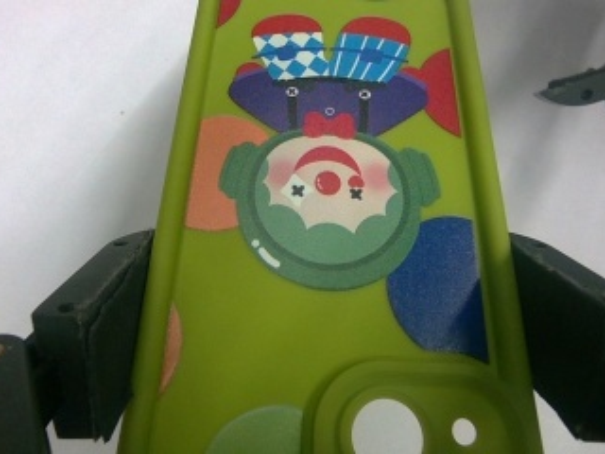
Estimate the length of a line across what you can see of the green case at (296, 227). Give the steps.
Physical size ~ 6.7 cm
Endpoints: (157, 227), (505, 227)
Apparent size = 505 - 157 = 348 px
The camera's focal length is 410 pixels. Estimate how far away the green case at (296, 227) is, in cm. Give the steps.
Depth = focal length * physical size / apparent size = 410 * 6.7 / 348 = 7.9 cm
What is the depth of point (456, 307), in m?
0.07
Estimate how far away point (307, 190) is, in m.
0.08
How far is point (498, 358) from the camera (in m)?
0.07
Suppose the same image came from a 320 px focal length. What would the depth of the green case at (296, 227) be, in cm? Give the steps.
Depth = focal length * physical size / apparent size = 320 * 6.7 / 348 = 6.2 cm
